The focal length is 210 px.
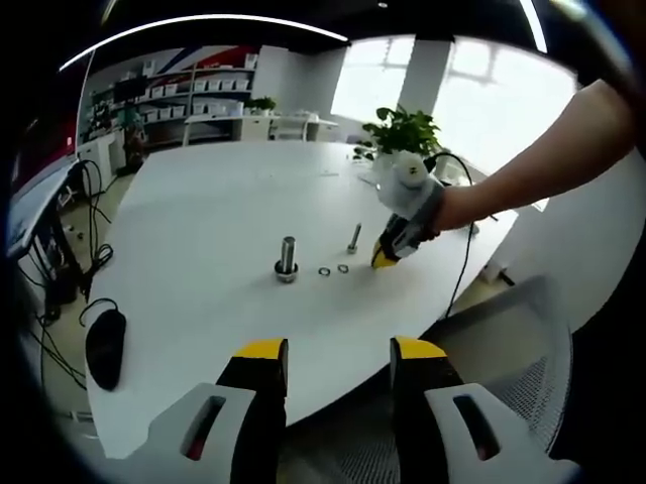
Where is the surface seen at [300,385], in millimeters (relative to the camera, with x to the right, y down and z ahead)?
(-39, 150, 190)

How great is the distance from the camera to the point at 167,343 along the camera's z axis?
0.17m

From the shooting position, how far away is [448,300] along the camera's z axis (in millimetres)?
343

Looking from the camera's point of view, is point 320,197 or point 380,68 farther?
point 380,68

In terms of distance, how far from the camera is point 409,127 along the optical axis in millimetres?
904

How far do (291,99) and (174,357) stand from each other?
5.77m

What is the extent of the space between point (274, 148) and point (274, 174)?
399 millimetres

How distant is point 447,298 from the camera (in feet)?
1.14

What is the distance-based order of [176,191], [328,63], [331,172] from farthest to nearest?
[328,63] > [331,172] > [176,191]

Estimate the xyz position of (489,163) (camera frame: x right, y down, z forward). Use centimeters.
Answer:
(182.2, -97.4, 194.0)

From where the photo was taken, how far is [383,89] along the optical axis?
111.20 inches

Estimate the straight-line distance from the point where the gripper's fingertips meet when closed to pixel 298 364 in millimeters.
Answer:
126

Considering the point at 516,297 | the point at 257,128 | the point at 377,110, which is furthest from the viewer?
the point at 257,128

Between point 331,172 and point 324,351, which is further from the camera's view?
point 331,172

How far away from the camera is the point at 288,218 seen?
0.45m

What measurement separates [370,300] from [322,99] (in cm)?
495.3

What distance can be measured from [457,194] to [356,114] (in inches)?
154.51

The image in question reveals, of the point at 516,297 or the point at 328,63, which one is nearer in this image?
the point at 516,297

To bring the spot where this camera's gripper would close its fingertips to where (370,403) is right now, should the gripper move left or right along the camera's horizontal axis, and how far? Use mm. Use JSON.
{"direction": "right", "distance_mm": 43}

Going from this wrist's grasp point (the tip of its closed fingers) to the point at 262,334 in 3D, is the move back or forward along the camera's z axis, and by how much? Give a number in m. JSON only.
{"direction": "forward", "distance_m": 0.105}

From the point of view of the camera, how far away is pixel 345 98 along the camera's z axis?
3.49 metres

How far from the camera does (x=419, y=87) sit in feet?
7.29

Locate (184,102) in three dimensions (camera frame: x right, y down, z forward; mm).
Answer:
(-3515, -3297, 3120)

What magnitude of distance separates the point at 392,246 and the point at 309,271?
135 mm

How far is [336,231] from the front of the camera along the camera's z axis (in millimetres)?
446

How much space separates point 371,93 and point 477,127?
1.99 meters

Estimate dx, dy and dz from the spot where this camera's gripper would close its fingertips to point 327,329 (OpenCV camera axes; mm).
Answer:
(-9, 56, 133)
